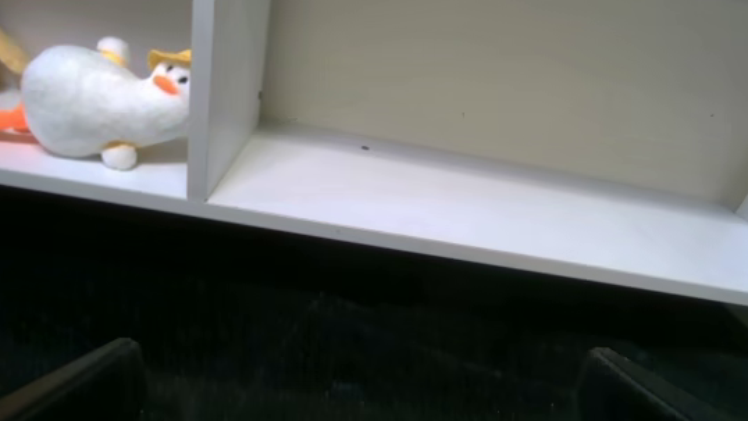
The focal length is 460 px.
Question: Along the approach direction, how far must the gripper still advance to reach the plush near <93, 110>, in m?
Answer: 0.217

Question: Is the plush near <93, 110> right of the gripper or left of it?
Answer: left

